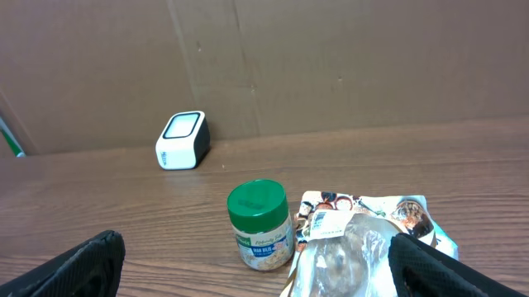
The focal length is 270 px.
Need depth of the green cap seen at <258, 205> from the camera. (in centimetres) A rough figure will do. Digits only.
28
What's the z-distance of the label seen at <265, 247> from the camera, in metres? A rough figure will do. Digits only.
0.28
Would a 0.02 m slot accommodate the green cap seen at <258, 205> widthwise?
No
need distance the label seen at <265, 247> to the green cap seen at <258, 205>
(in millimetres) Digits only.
47
